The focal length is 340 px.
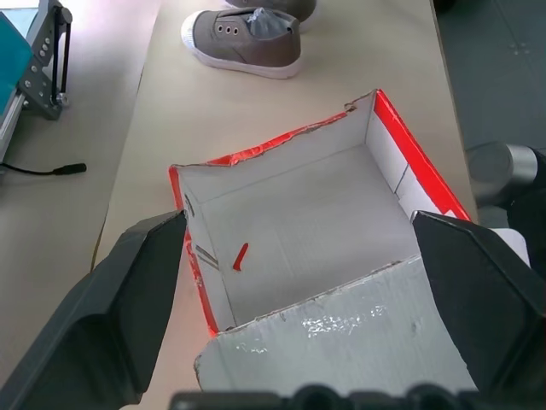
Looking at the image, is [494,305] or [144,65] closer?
[494,305]

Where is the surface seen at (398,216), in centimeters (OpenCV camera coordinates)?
(11.4, 1.0, 30.3)

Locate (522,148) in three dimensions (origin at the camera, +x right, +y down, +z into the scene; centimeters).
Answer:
(32.4, -7.5, 43.2)

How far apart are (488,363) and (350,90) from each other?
33.5 centimetres

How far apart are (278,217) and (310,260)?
1.94 inches

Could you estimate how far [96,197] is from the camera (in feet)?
1.119

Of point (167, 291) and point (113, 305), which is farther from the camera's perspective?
point (167, 291)

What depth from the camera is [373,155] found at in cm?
32.6

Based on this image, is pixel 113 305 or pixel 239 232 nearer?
pixel 113 305

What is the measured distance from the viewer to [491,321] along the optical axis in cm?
6.9

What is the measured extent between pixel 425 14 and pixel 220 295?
1.307 ft

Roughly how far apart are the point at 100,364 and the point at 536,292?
3.26 inches

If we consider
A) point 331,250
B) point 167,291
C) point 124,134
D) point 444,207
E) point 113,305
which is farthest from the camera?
point 124,134

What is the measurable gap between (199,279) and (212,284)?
1.33 inches

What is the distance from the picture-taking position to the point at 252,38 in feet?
1.226

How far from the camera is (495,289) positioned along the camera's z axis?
2.69 inches

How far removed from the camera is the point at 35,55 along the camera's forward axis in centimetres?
35.7

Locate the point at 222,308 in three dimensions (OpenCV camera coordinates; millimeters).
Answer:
(-38, 79, 259)

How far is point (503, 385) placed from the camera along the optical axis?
6.6 centimetres

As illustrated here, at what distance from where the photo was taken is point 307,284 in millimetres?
286

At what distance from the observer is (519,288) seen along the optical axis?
0.208ft

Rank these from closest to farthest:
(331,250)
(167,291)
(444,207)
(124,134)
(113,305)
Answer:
(113,305)
(167,291)
(444,207)
(331,250)
(124,134)

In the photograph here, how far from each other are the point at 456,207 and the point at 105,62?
420mm
